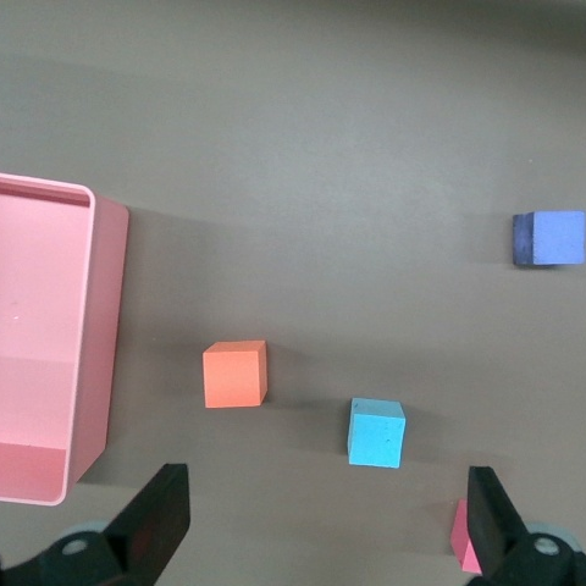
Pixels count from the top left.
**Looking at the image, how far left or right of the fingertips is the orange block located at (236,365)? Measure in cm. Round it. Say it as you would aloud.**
left by thirteen centimetres

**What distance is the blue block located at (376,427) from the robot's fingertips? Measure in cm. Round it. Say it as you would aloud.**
thirty-eight centimetres

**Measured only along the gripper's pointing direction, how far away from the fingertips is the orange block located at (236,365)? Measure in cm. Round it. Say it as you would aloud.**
thirty-five centimetres

